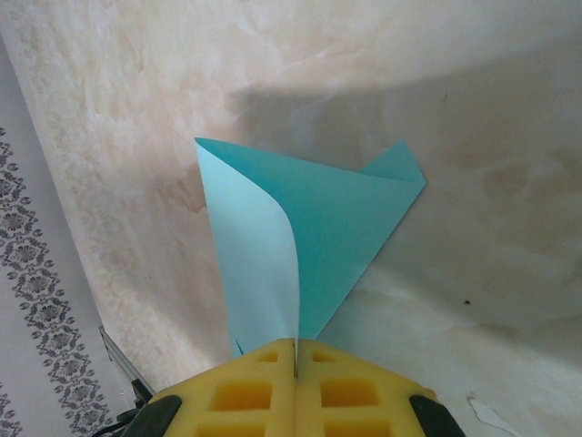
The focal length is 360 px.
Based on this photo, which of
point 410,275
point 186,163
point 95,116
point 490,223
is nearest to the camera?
point 490,223

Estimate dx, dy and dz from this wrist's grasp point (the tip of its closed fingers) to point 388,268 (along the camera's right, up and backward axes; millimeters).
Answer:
(30, 21, -17)

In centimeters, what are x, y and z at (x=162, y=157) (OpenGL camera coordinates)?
(-7.8, 3.9, -21.6)

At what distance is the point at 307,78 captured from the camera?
0.112 metres

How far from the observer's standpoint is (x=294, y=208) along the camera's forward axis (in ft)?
0.357

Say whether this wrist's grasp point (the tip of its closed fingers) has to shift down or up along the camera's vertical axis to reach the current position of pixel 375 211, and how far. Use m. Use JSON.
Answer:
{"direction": "up", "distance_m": 0.038}

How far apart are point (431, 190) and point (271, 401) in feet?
0.208

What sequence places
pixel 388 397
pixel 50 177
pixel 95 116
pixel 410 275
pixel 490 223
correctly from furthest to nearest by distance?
1. pixel 50 177
2. pixel 95 116
3. pixel 410 275
4. pixel 490 223
5. pixel 388 397

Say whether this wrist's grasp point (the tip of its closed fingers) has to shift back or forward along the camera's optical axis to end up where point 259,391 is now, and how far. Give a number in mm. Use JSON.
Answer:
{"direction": "back", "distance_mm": 22}

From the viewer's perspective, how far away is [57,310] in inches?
26.04

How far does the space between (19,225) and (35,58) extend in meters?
0.341

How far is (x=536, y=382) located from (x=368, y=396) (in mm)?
48

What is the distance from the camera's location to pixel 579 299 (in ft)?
0.244

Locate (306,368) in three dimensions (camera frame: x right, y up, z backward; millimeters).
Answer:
(3, -30, -74)

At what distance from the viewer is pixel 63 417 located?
26.84 inches

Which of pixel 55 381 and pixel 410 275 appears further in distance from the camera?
pixel 55 381

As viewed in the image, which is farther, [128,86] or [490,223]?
[128,86]

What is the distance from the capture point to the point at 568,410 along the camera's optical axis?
3.27 inches

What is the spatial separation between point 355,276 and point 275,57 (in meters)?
0.077

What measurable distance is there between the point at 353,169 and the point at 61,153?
47.5 cm

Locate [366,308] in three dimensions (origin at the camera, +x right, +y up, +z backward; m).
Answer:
(0.026, -0.029, -0.123)

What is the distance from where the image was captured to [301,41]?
109 millimetres

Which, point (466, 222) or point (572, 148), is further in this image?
point (466, 222)

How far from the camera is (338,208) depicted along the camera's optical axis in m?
0.105

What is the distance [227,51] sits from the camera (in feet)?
0.450

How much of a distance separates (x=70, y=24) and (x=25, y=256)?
0.508 meters

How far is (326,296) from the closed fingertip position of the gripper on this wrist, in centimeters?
3.4
